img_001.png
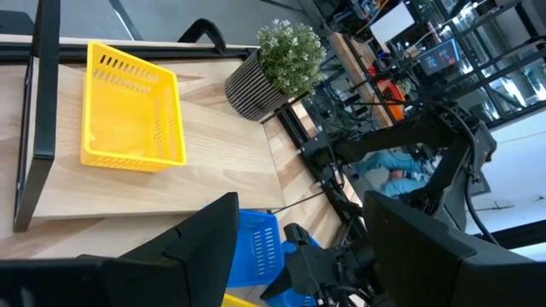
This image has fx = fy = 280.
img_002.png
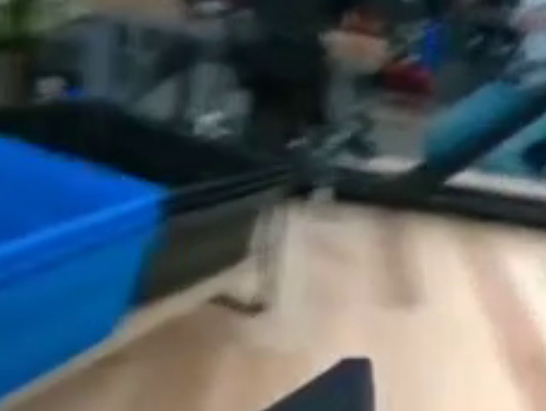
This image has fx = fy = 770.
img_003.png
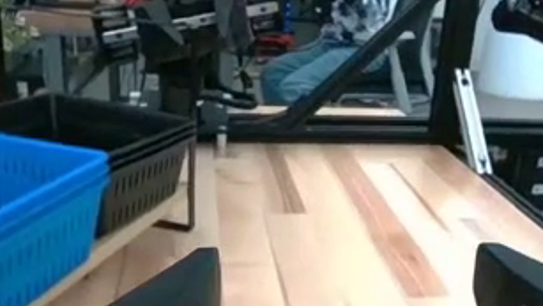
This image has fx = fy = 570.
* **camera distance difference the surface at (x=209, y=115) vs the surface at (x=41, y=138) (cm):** 25.5
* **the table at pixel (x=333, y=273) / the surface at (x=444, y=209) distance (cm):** 19.2
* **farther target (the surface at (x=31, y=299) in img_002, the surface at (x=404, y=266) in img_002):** surface at (x=404, y=266) in img_002
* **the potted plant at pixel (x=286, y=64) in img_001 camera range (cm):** 55.6
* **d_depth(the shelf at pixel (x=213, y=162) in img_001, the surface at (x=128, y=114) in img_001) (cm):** 8.4
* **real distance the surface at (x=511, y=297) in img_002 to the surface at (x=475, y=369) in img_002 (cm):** 13.6
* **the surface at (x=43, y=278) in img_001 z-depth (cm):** 3.5
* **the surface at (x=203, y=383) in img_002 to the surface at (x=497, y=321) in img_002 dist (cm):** 23.2
